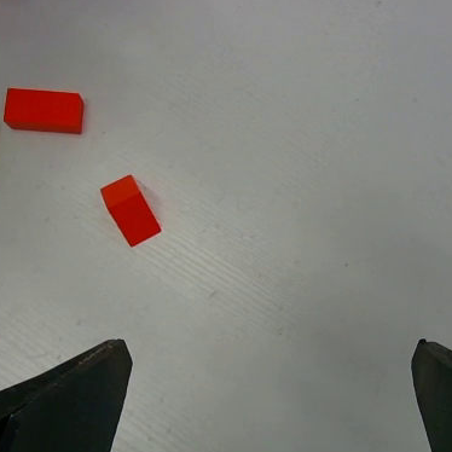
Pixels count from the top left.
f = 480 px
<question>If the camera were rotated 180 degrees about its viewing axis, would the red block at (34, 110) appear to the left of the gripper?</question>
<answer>no</answer>
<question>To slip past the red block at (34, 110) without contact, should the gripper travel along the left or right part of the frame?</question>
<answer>right</answer>
